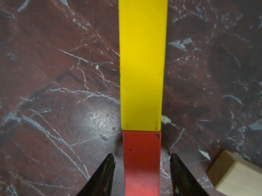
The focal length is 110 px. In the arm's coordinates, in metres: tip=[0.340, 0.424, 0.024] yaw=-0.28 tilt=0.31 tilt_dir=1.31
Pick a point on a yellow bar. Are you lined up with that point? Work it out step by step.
Yellow bar: at (142, 68)
Spot straight below the gripper: (142, 159)
Gap right in the image ≈ -0.001 m
Gap up in the image ≈ 0.071 m
Image right, in the arm's axes = (cos(yaw), sin(yaw)) = (cos(-0.28), sin(-0.28)) = (0.961, -0.276)
Image up, in the arm's axes = (-sin(yaw), cos(yaw)) = (0.276, 0.961)
Move = gap right × image right + gap up × image up = -0.001 × (0.961, -0.276) + 0.071 × (0.276, 0.961) = (0.019, 0.069) m
Goal = tip + move = (0.340, 0.424) + (0.019, 0.069) = (0.359, 0.493) m
Length of the move = √(0.019² + 0.069²) = 0.072 m
Lined up (within 0.02 m)? 0.072 ≥ 0.02, so no
